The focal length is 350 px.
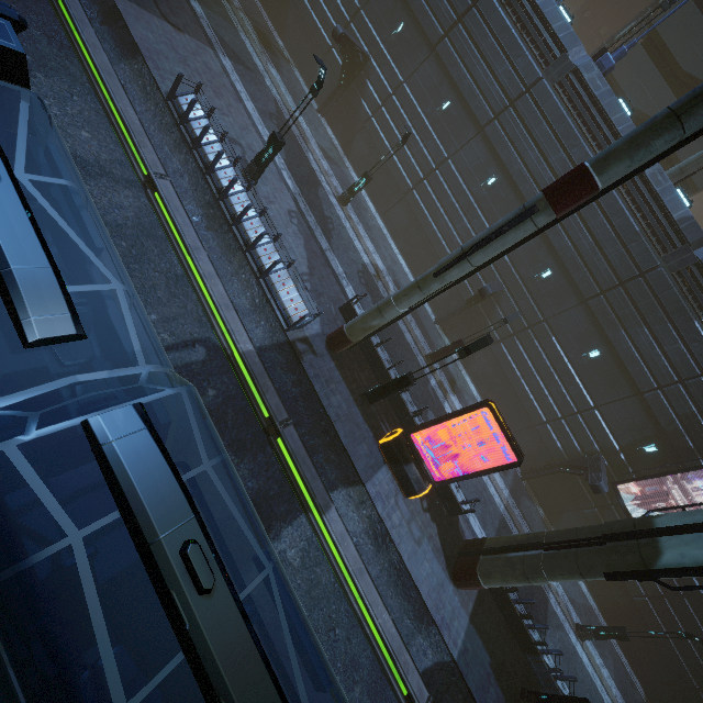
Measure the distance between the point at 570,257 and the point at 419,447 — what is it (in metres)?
14.8

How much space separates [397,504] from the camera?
539 inches

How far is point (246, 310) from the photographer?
13.5m

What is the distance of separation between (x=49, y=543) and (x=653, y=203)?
84.6ft

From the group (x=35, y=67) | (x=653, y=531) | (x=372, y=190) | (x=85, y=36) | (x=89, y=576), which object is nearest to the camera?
(x=89, y=576)

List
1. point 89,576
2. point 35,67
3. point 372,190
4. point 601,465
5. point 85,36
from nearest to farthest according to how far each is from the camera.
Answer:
point 89,576 → point 35,67 → point 85,36 → point 601,465 → point 372,190

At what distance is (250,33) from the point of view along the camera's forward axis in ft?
77.7

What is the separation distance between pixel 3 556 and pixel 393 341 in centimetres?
1656

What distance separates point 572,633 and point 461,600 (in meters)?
11.2

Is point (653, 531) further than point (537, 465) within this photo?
No

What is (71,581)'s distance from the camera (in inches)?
153

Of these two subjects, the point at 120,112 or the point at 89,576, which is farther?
the point at 120,112

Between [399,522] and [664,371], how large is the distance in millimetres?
17001

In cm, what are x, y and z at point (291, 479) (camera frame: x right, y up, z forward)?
(-201, -430, 1182)

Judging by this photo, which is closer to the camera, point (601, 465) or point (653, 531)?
point (653, 531)

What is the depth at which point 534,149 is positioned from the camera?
20047 mm

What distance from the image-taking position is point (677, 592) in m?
20.8

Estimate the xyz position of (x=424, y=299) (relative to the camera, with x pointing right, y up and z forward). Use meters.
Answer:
(2.80, 2.00, 13.45)

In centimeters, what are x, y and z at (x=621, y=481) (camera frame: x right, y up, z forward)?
(1597, -771, 2081)

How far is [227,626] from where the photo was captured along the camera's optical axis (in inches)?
134

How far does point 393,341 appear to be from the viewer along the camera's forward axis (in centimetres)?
1925

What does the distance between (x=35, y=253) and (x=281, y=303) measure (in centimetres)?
949

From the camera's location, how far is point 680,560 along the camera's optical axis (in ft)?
32.3
